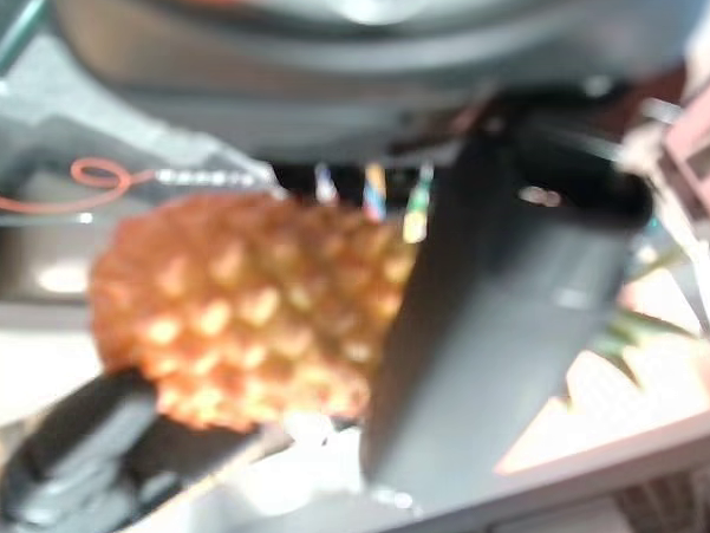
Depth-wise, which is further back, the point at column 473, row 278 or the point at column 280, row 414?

the point at column 280, row 414

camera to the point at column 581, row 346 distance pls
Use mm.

~60 millimetres

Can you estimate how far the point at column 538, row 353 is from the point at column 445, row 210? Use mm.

~31 millimetres

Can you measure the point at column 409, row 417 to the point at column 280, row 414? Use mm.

~96 millimetres

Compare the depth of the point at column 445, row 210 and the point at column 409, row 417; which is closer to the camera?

the point at column 445, row 210

